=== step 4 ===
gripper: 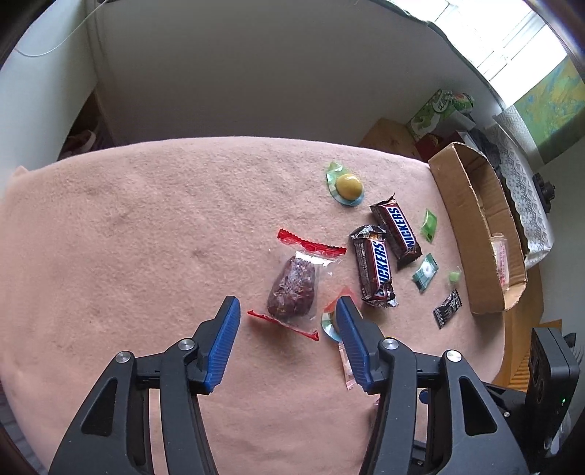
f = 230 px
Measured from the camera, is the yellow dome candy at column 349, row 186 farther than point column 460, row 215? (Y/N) N.
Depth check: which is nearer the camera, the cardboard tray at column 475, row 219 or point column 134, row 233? Point column 134, row 233.
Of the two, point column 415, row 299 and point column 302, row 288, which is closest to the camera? Point column 302, row 288.
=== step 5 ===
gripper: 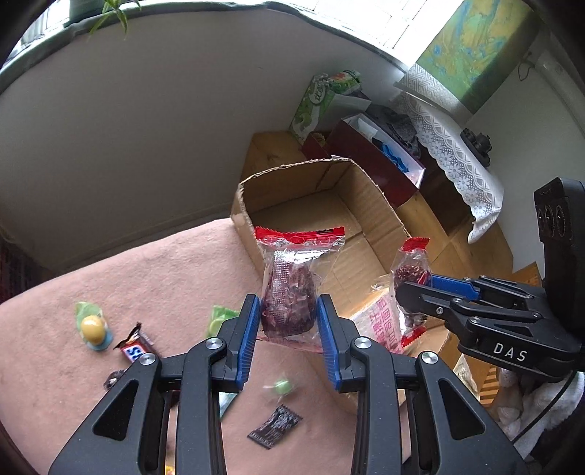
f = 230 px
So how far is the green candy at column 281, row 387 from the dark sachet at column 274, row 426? 43 millimeters.
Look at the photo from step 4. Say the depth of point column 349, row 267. 207 millimeters.
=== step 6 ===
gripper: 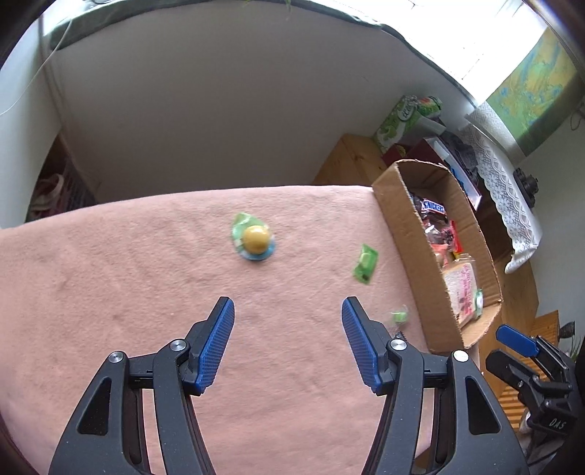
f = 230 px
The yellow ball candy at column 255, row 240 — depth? 214 millimeters.
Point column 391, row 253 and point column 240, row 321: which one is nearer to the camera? Point column 240, row 321.
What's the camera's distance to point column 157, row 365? 63 millimeters.
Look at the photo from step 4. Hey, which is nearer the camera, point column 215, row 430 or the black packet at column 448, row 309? Point column 215, row 430.
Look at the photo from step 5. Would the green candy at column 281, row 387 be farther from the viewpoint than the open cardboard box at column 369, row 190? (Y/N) N.
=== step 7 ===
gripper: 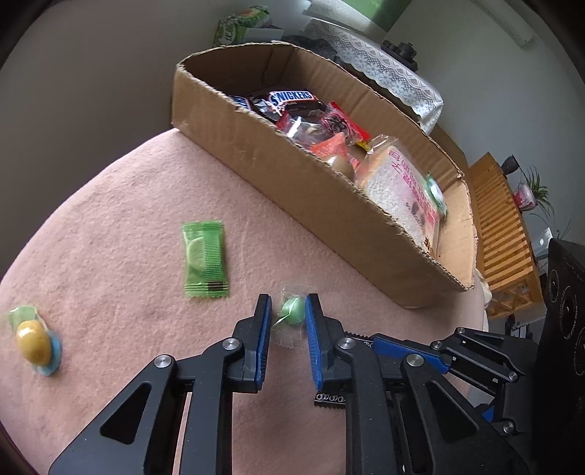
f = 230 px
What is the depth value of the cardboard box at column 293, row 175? 122 millimeters.
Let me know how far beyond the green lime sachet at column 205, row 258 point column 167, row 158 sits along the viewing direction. 22 millimeters.
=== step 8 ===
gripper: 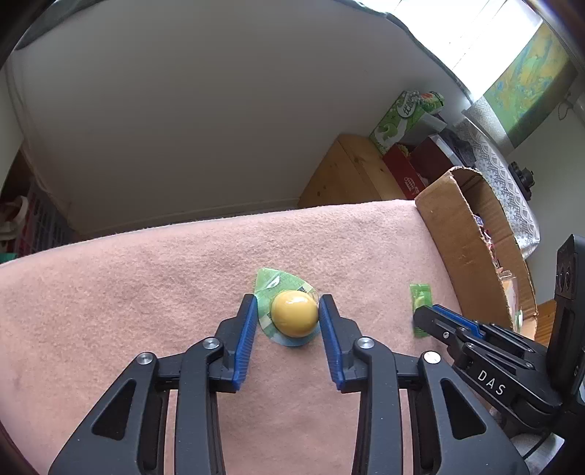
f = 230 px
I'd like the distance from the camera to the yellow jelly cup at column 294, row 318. 118 millimeters.
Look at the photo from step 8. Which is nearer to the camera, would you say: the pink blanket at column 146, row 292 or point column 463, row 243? The pink blanket at column 146, row 292.
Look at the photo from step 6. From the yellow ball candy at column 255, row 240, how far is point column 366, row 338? 151 millimeters.
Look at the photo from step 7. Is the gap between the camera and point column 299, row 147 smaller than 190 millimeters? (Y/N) Y.
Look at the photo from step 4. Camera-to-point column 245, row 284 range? 176 millimeters.
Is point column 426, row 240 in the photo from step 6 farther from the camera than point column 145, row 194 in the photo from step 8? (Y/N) N.
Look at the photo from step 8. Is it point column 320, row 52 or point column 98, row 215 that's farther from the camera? Point column 98, row 215.
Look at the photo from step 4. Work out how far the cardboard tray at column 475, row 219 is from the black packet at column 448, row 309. 127 millimeters.
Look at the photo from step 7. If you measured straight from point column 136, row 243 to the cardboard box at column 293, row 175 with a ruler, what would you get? 102 millimeters.
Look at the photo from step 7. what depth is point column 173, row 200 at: 134 millimeters.
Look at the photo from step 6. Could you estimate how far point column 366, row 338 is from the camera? 84 millimeters.
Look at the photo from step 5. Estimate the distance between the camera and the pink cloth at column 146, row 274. 192 millimeters.
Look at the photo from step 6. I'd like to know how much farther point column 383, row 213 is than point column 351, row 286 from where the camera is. 55 millimeters.
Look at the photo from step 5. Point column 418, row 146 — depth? 789 millimeters.
